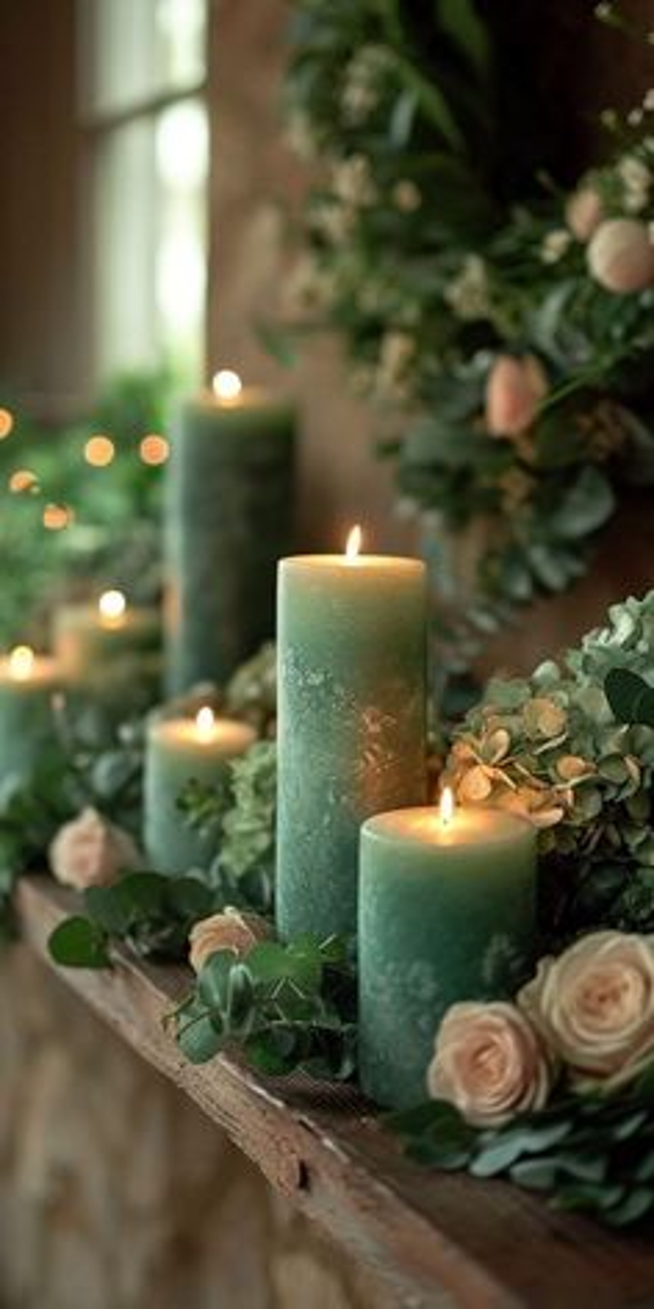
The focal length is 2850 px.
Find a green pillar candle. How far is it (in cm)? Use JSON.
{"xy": [345, 722], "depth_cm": 137.0}
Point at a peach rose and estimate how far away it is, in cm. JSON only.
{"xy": [489, 1063], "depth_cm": 123.6}
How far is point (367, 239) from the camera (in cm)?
187.0
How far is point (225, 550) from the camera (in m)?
1.92
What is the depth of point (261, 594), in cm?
193.6
